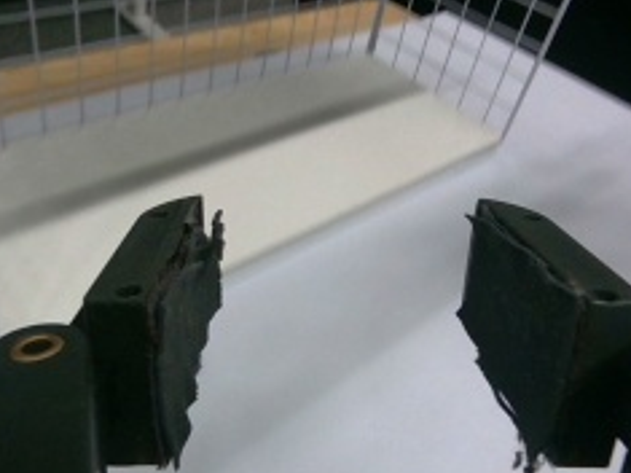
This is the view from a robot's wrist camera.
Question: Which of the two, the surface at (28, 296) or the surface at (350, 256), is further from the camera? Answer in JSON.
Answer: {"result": "surface at (350, 256)"}

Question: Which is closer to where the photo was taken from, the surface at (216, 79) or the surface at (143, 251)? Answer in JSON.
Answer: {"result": "surface at (143, 251)"}

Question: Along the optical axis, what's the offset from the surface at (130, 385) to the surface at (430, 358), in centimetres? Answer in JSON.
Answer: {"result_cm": 23.7}

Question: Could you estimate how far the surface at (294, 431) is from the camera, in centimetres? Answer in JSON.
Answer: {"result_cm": 26.6}

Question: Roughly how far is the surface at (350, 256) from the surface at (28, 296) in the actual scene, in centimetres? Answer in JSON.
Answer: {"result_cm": 18.0}

